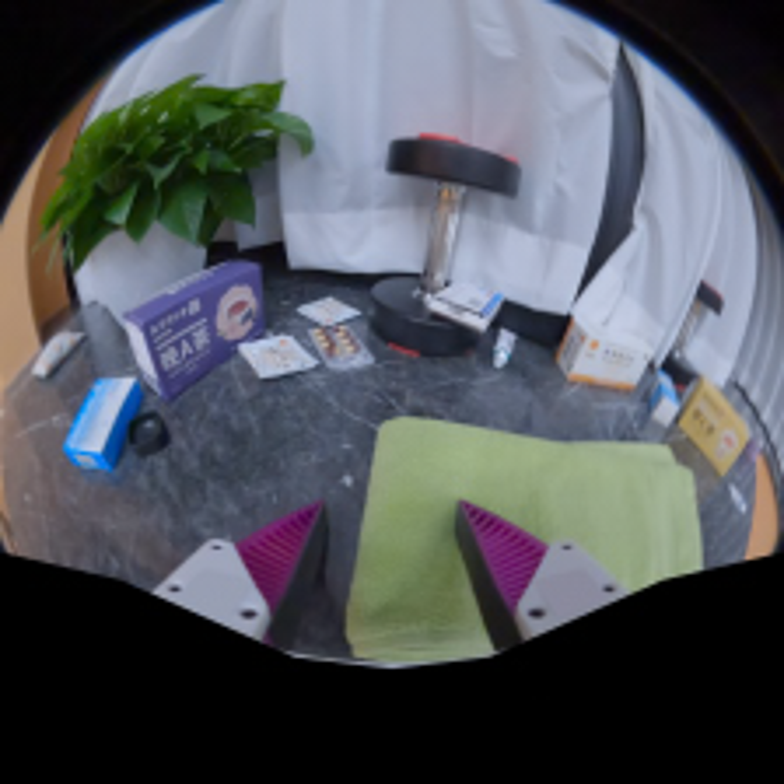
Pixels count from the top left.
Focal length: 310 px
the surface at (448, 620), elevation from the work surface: 0.9 in
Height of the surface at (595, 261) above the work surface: 6.6 in
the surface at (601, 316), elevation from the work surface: 3.5 in
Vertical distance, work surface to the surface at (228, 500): 0.0 in
